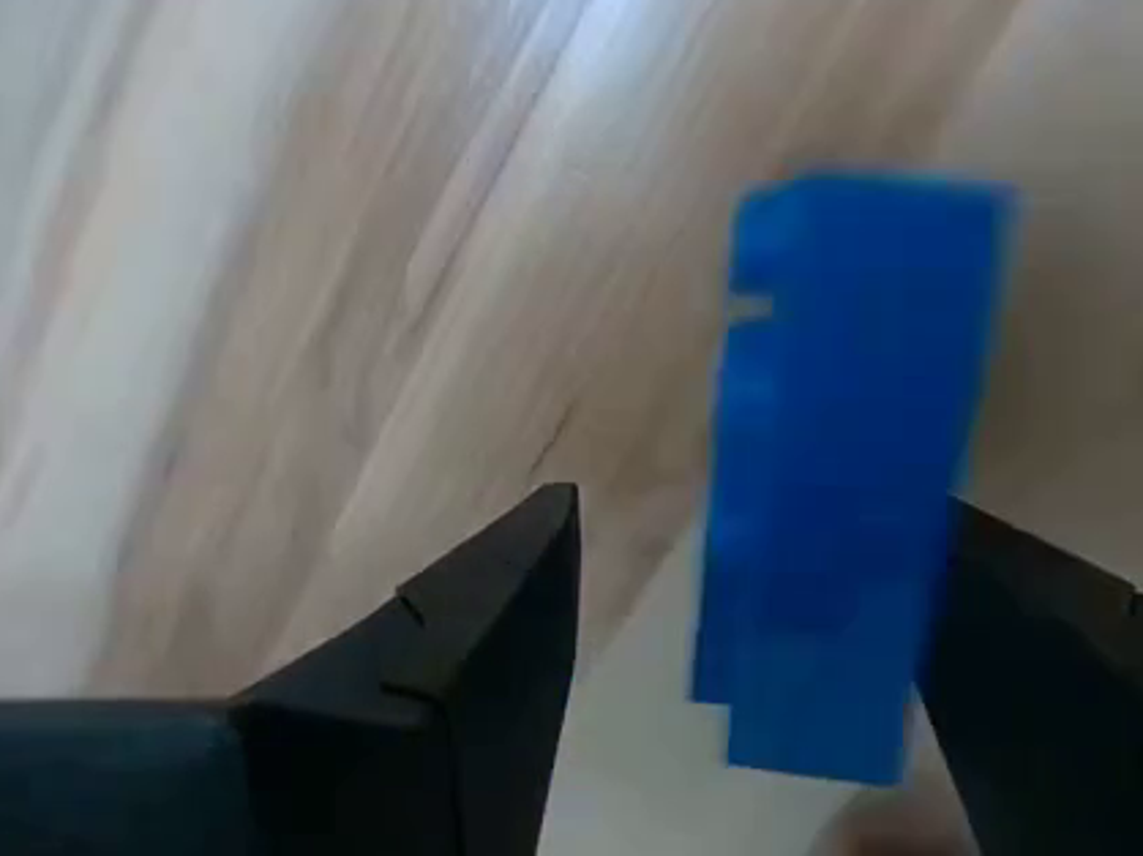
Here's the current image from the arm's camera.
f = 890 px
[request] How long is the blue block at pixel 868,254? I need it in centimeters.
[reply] 6.1
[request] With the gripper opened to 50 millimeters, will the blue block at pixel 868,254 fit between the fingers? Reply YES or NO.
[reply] YES
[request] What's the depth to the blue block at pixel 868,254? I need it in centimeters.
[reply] 8.2
